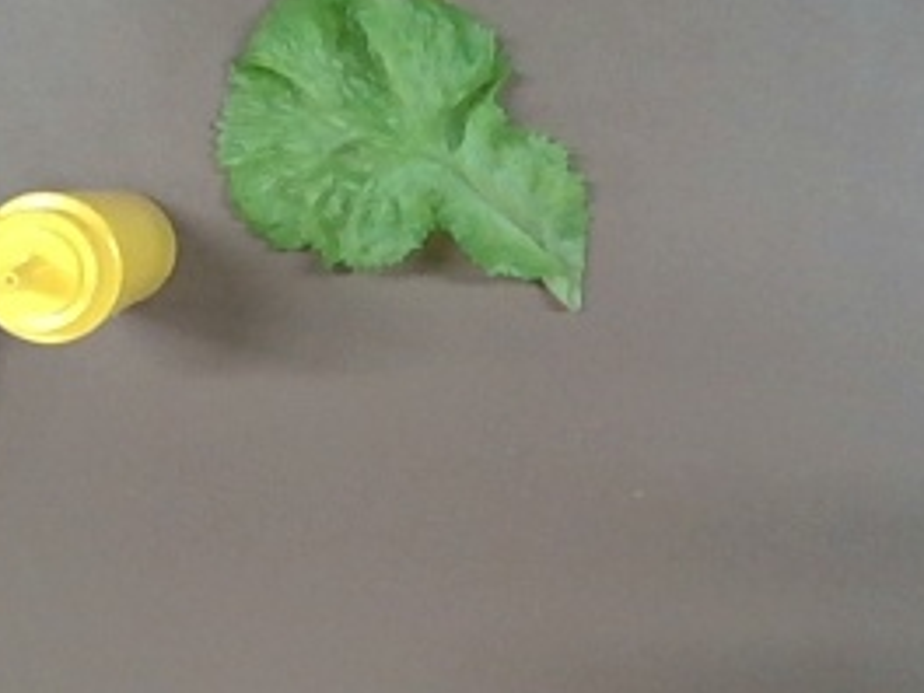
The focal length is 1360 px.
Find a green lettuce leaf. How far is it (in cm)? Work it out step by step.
Location: (369, 141)
Opposite edges: (226, 104), (571, 162)
Size in the image = √((571 − 226)² + (162 − 104)²) = 350 px
Physical size ≈ 14.3 cm
Depth = focal length × physical size ÷ size in the image = 1360 × 14.3 ÷ 350 = 55.6 cm
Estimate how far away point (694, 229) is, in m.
0.561
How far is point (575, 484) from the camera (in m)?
0.577
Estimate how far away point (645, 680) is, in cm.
58.9
